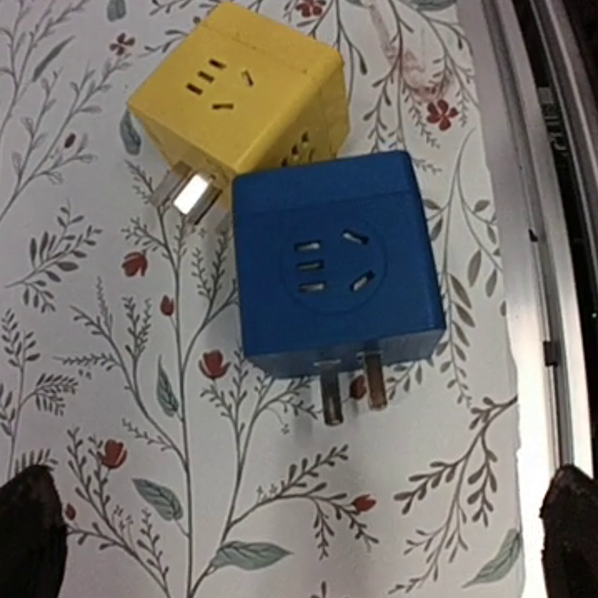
Query: Measuring each object's horizontal distance from the right edge of the image, which is closer, the blue cube plug adapter near [335, 264] or the yellow cube plug adapter near [244, 112]?
Result: the blue cube plug adapter
Query: If the photo were rotated 180 degrees, which side of the blue cube plug adapter near [335, 264] would the yellow cube plug adapter near [244, 112] be on, right or left?
Result: right
